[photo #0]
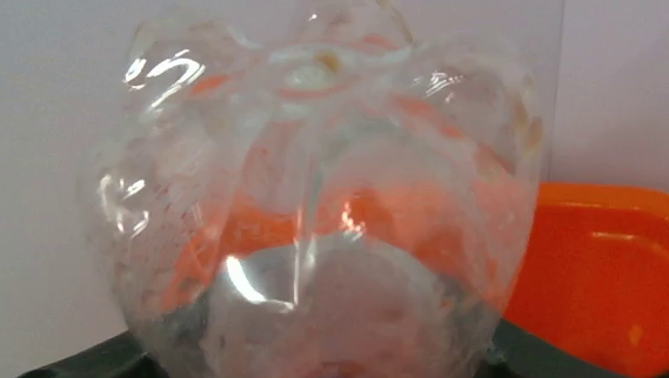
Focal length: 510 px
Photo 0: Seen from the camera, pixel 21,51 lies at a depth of 10.8 in.
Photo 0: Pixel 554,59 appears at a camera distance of 15.1 in.
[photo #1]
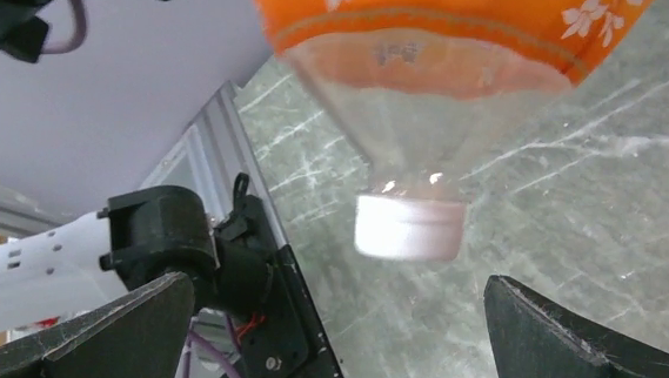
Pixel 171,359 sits 5.3 in from the camera.
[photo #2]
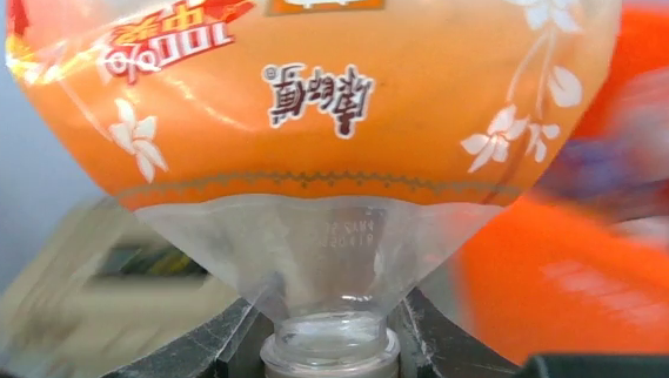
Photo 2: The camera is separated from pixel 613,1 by 3.3 in.
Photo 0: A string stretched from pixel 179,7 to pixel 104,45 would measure 1.8 in.
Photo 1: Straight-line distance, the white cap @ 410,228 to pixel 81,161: 25.4 in.
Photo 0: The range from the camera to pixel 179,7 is 11.2 in.
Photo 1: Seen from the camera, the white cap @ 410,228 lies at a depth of 5.2 in.
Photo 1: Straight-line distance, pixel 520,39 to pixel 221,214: 19.3 in.
